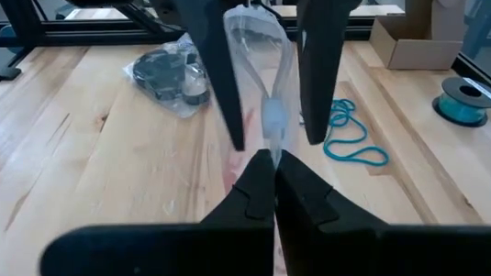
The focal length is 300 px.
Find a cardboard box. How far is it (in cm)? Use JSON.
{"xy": [437, 11], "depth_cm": 42.7}
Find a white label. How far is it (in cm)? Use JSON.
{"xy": [472, 82], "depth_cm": 39.9}
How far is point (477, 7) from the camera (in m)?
1.360
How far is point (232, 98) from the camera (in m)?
0.102
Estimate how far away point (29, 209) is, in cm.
28.1
